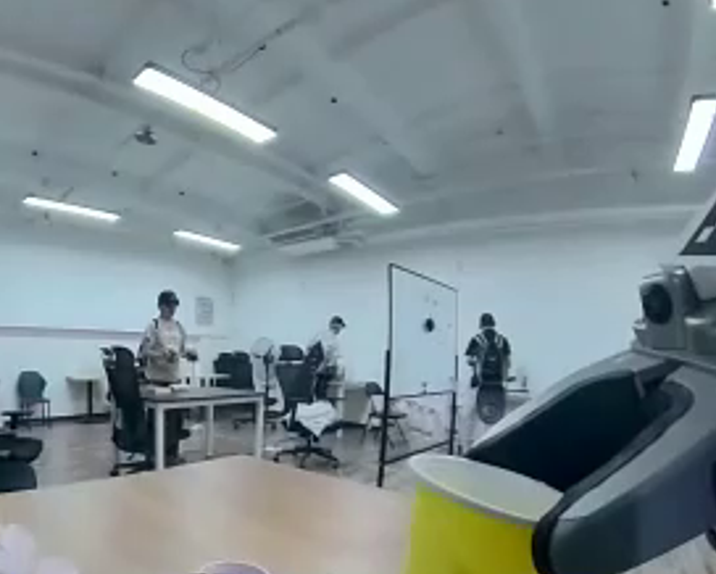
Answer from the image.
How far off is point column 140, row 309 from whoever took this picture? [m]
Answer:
5.6 m
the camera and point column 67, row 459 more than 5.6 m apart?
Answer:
no
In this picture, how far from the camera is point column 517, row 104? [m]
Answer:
4.4 m
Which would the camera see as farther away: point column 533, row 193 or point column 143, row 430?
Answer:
point column 533, row 193
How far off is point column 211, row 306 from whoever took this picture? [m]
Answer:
6.4 m
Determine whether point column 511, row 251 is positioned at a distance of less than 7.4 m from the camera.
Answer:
yes
